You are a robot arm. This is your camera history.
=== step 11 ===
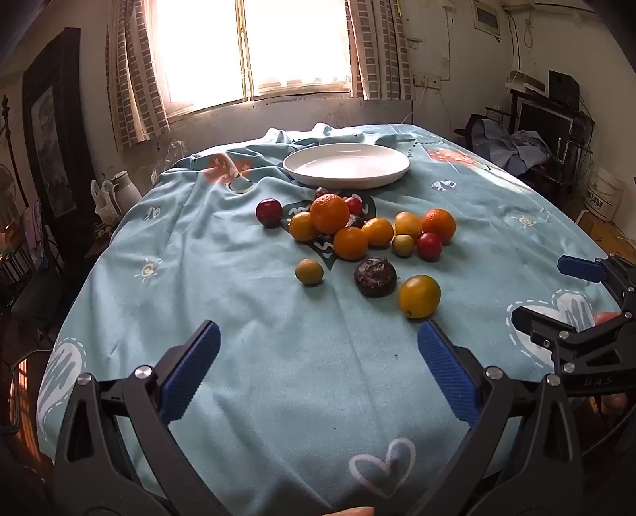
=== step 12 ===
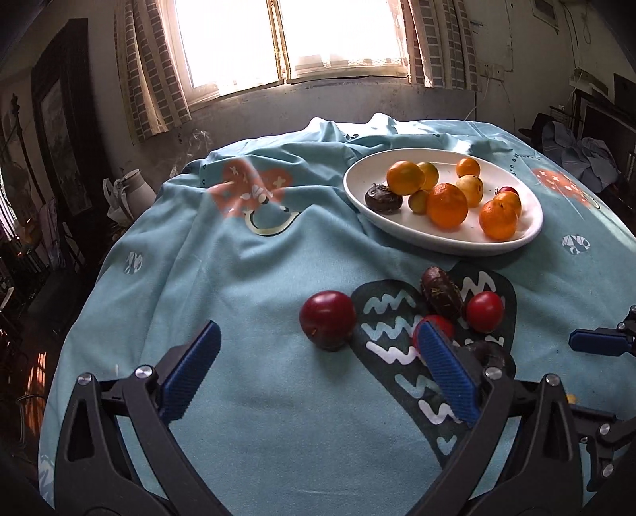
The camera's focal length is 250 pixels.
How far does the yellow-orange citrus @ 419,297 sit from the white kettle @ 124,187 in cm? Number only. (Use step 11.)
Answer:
115.2
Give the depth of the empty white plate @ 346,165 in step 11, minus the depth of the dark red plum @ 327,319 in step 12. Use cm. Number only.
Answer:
35.6
